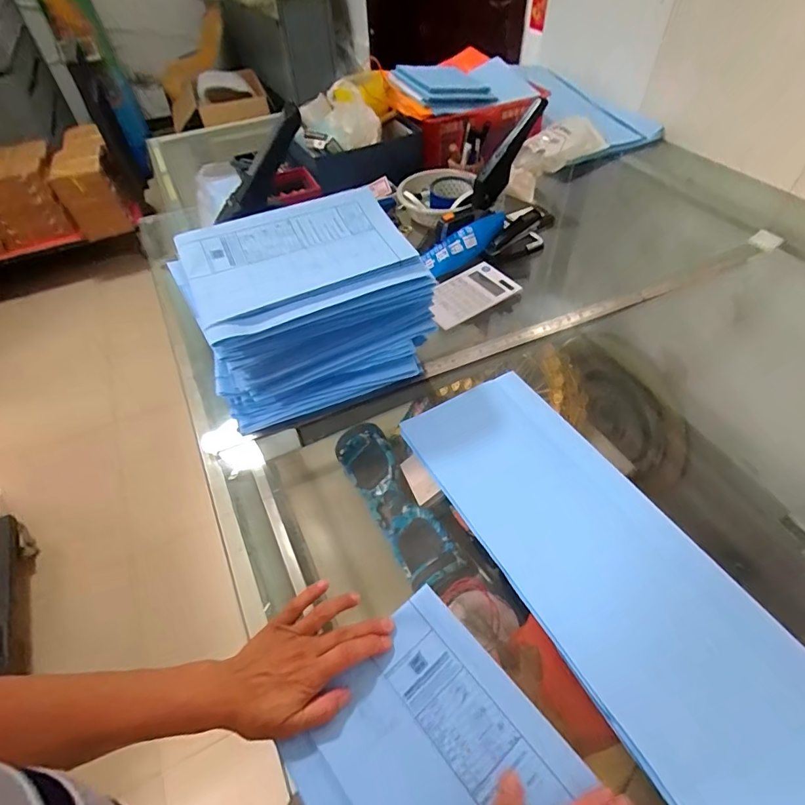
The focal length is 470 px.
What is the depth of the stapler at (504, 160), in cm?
88.3
